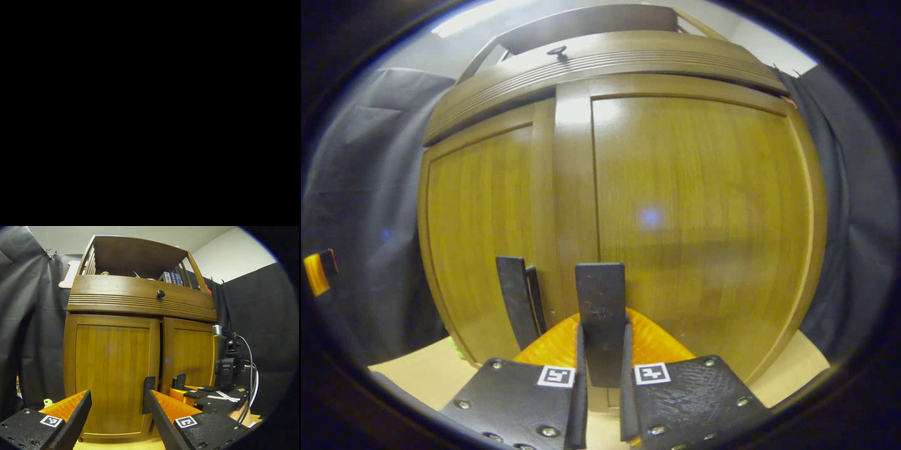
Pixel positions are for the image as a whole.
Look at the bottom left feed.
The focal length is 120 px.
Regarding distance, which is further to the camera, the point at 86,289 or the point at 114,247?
the point at 114,247

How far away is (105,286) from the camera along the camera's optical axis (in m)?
0.31

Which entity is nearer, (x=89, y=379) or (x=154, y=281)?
(x=89, y=379)

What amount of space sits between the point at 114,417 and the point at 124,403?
0.221 feet

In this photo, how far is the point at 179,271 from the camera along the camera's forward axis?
0.67 meters

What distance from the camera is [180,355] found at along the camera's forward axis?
1.231ft

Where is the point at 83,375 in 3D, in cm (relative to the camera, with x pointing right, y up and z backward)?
(-16.5, -11.3, -26.6)

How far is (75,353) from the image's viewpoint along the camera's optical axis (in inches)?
10.44

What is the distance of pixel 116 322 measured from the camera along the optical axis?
313 mm

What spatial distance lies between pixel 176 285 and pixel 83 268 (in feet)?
1.16

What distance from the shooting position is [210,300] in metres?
0.46

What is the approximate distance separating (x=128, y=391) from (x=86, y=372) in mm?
131

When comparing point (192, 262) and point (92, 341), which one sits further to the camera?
point (192, 262)

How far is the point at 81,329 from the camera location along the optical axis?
0.909 ft

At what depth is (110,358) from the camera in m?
0.30

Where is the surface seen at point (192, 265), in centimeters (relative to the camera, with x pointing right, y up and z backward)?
(27.5, 44.5, -53.8)

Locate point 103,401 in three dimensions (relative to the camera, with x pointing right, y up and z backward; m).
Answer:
(-0.115, -0.205, -0.278)

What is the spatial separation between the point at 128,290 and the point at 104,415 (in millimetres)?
434

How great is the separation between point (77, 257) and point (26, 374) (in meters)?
1.00

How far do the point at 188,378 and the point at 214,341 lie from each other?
0.19m

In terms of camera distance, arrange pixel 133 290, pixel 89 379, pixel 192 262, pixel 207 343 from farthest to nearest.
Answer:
1. pixel 192 262
2. pixel 207 343
3. pixel 133 290
4. pixel 89 379

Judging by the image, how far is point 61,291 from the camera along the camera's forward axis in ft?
1.84

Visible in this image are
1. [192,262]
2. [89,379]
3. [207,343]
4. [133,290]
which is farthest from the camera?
[192,262]
